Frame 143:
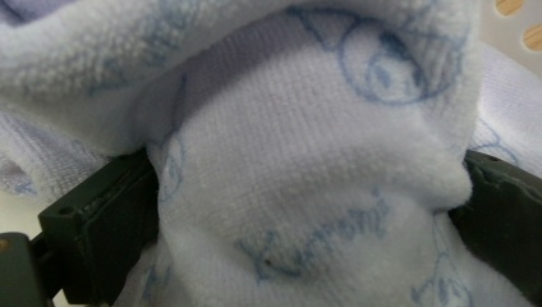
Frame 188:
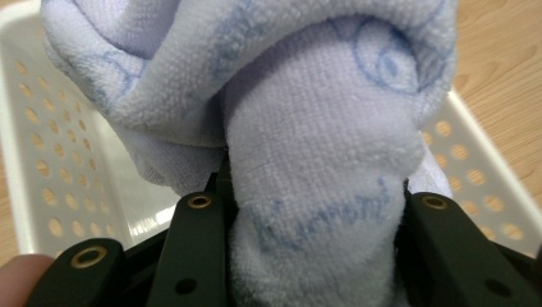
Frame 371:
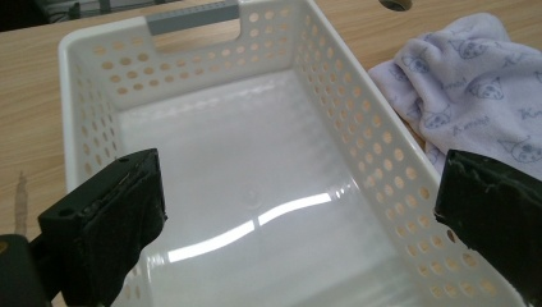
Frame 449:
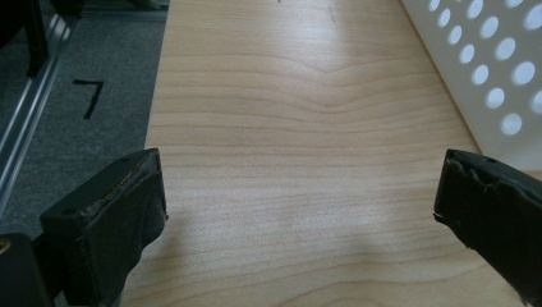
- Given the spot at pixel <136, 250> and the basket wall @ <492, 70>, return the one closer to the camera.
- The spot at pixel <136, 250>.
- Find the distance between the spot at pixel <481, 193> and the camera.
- Around 0.073 m.
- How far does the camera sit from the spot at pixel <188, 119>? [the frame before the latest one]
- Around 0.276 m.
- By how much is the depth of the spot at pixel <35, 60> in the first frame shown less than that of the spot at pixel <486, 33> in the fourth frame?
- 0.080 m.
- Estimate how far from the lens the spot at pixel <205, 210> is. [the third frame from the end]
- Around 0.073 m.
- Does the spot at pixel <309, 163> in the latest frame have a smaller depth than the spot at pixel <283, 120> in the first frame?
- No.
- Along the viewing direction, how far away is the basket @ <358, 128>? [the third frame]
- Around 0.231 m.
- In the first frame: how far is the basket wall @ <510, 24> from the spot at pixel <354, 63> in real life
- Around 0.078 m.
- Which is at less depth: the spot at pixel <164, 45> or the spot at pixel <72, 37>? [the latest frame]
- The spot at pixel <164, 45>.
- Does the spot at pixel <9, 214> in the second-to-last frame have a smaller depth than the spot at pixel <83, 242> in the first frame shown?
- No.
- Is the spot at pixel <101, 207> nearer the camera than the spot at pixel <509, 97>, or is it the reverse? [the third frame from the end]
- The spot at pixel <101, 207>.
